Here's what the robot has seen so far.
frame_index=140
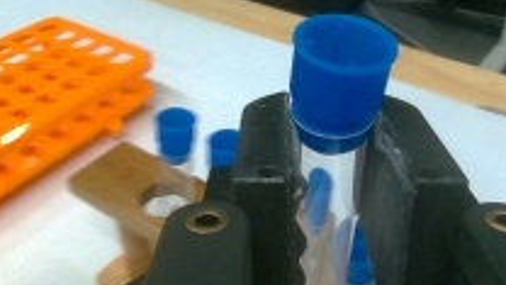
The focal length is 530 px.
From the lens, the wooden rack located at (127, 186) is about 0.24 meters away.
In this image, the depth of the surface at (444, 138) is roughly 0.39 meters.
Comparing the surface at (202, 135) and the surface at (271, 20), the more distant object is the surface at (271, 20).
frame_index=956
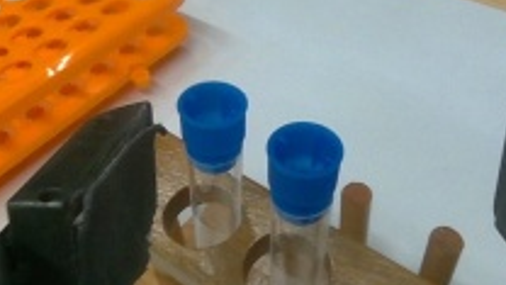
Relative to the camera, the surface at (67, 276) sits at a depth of 0.07 meters.
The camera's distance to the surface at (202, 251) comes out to 0.14 meters.
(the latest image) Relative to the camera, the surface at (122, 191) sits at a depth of 0.08 meters.
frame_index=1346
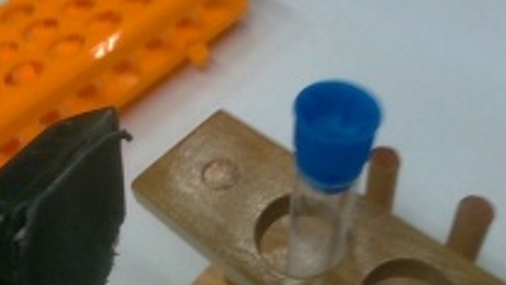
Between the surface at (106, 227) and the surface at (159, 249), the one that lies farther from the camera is the surface at (159, 249).
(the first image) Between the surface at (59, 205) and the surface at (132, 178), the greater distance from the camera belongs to the surface at (59, 205).
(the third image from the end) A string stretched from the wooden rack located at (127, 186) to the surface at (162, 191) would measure 0.02 meters.
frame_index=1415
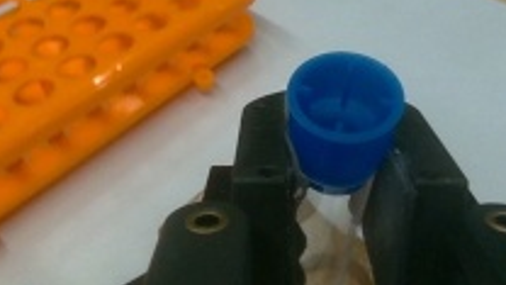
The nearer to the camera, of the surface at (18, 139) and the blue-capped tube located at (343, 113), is the blue-capped tube located at (343, 113).
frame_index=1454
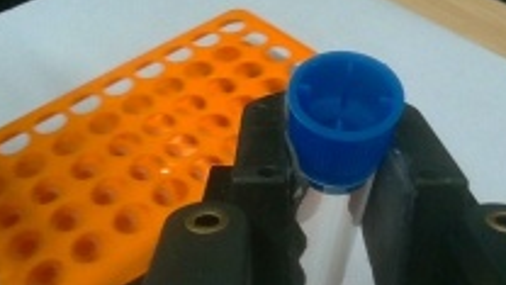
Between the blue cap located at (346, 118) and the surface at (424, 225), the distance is 0.02 meters.
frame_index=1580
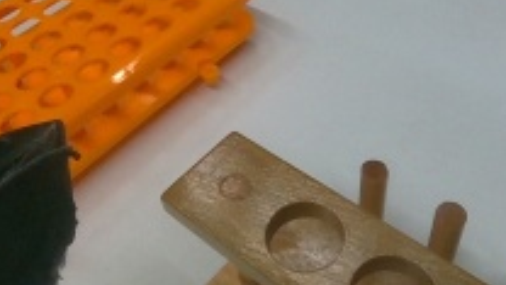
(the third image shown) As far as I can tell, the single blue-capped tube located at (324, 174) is 0.10 meters from the camera.
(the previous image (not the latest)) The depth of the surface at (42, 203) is 0.27 meters.
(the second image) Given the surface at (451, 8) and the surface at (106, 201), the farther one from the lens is the surface at (451, 8).
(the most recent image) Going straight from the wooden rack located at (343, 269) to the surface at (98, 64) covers 0.19 meters.
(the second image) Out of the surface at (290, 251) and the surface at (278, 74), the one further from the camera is the surface at (278, 74).
